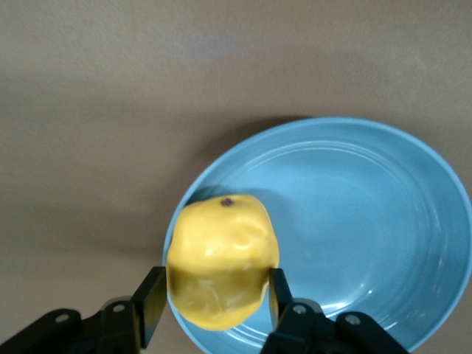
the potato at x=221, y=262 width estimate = 6 centimeters
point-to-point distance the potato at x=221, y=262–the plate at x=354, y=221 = 10 centimeters
